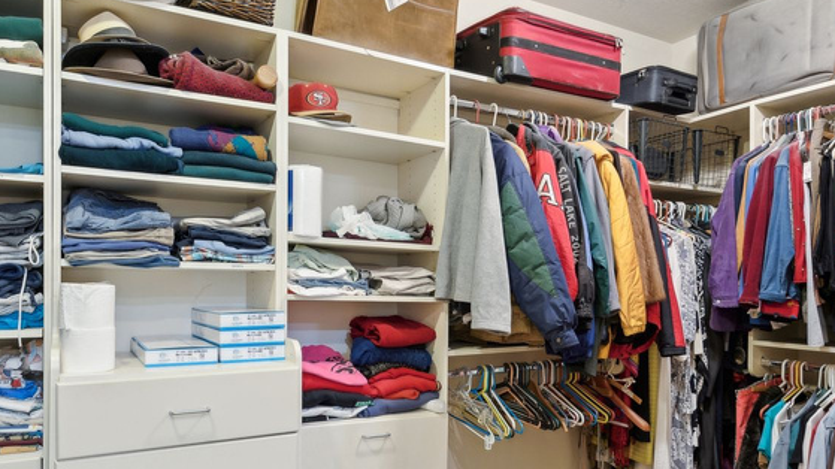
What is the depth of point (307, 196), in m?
1.918
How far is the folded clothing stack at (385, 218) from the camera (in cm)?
213.3
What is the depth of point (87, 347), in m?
1.514
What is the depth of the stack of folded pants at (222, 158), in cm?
178.4
